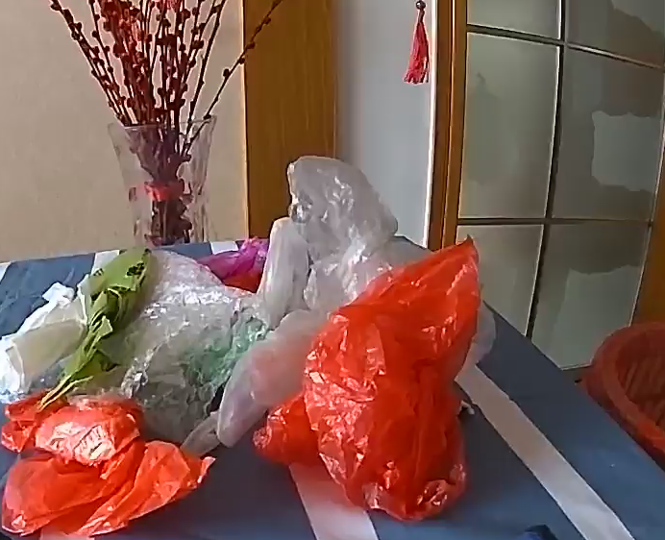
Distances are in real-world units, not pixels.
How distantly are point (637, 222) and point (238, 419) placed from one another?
69.58 inches

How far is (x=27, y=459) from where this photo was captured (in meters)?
0.28

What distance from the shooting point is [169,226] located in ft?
2.33

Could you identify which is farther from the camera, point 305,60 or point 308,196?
point 305,60

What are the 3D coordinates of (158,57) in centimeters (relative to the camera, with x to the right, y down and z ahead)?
(-19.0, -25.0, 62.7)

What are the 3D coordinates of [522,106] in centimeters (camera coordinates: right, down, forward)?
(50.3, -44.4, 147.4)

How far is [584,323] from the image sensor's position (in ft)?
5.87

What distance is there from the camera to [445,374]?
307 millimetres

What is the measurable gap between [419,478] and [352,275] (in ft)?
0.43

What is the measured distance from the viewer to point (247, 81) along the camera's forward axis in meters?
0.97

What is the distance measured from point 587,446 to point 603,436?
1.9cm

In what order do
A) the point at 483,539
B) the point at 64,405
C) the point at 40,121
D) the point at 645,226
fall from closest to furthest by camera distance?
the point at 483,539, the point at 64,405, the point at 40,121, the point at 645,226

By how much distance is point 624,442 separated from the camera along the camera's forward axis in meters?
0.33

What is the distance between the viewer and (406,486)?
0.26m

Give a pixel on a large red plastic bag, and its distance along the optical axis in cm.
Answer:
[381, 385], 26.8 cm

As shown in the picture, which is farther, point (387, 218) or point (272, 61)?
point (272, 61)

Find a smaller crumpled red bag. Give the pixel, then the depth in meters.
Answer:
[88,467], 0.263 meters

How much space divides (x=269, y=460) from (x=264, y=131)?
809 millimetres

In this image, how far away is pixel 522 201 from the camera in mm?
1570
